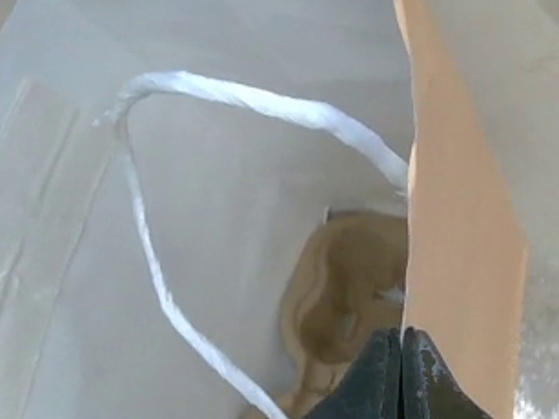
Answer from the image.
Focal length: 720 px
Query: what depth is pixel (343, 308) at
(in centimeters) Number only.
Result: 36
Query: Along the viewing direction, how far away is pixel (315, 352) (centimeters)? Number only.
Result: 36
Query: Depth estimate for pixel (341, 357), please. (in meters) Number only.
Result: 0.36
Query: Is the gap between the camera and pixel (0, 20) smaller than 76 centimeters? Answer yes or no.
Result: yes
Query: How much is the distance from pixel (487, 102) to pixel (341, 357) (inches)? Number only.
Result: 8
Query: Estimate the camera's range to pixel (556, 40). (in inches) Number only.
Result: 19
